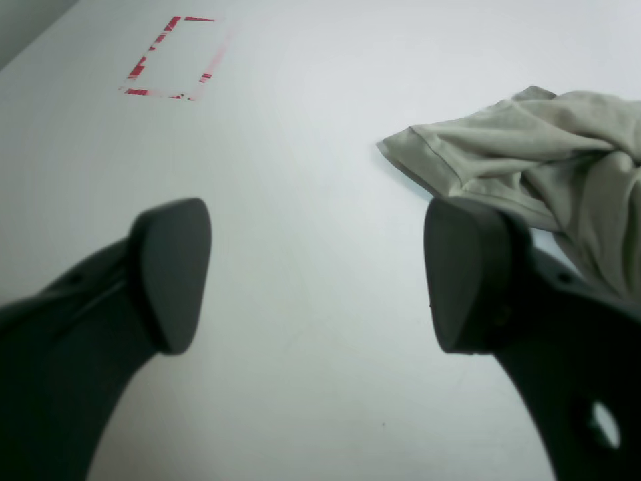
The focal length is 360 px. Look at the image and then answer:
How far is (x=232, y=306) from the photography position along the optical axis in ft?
0.72

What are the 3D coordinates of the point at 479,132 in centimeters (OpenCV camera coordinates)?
(10.8, -7.3, 24.5)

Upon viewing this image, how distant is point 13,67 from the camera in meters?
0.40

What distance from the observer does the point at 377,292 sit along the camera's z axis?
218 millimetres

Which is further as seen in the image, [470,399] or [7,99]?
[7,99]

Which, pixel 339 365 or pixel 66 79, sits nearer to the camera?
pixel 339 365

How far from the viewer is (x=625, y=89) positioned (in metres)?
0.32

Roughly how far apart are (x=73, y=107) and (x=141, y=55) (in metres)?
0.10

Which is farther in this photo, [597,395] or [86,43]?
[86,43]

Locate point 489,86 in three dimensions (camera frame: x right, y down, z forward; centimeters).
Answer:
(15.5, -14.1, 33.0)

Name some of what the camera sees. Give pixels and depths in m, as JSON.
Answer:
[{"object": "red-marked rectangle", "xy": [173, 57], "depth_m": 0.389}, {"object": "T-shirt", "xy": [593, 174], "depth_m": 0.218}]

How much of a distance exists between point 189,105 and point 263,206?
5.89 inches

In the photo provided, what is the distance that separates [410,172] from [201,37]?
0.30m

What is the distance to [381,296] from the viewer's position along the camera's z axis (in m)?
0.22

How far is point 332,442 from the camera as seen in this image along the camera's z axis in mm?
174

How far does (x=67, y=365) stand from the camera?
0.209 feet

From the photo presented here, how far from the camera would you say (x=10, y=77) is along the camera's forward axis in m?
0.39

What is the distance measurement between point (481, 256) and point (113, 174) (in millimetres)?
301
